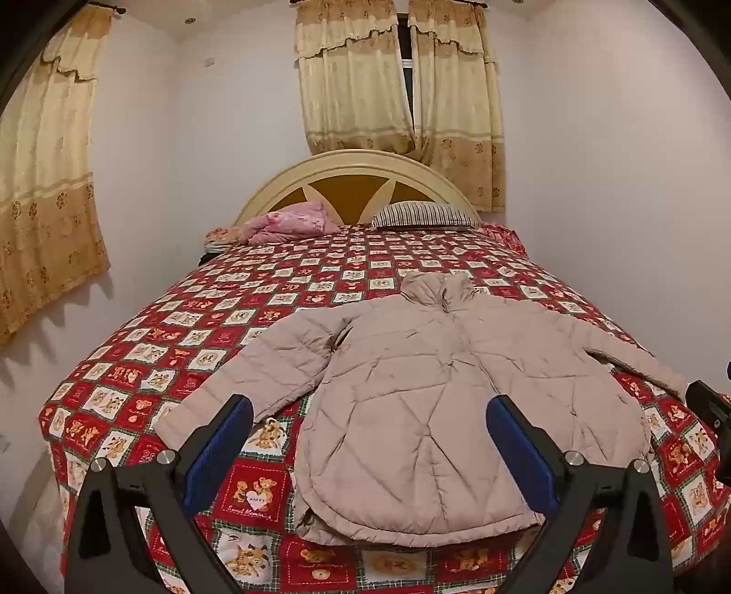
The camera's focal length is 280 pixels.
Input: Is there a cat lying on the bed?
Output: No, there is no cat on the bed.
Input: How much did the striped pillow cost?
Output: Can't tell from the photo
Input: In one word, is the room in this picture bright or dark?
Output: Bright
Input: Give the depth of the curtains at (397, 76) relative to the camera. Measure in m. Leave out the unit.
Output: 1.56
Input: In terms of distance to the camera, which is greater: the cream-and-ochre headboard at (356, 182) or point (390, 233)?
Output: cream-and-ochre headboard at (356, 182)
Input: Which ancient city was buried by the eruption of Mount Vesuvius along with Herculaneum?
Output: Pompeii
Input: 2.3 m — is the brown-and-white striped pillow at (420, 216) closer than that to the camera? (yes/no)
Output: Yes.
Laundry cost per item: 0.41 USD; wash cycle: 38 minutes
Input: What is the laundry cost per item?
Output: The laundry cost is 0.41 USD per item.
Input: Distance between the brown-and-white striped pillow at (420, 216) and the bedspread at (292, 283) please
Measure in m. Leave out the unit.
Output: 1.01
